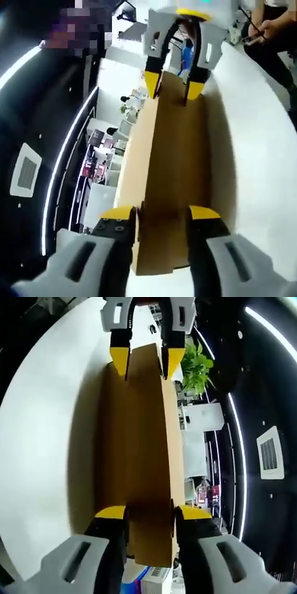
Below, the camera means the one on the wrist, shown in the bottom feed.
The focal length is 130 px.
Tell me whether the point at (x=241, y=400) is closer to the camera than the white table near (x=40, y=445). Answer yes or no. no
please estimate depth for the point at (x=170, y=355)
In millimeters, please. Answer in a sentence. The camera sees the point at (x=170, y=355) at a depth of 126 millimeters.
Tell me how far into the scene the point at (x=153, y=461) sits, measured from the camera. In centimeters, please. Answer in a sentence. The point at (x=153, y=461) sits 11.6 centimeters from the camera.
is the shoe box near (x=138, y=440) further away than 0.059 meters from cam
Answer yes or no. yes
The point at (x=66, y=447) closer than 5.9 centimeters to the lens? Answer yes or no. no
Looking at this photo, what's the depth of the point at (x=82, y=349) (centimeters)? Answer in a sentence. The camera sees the point at (x=82, y=349) at a depth of 13.5 centimeters.
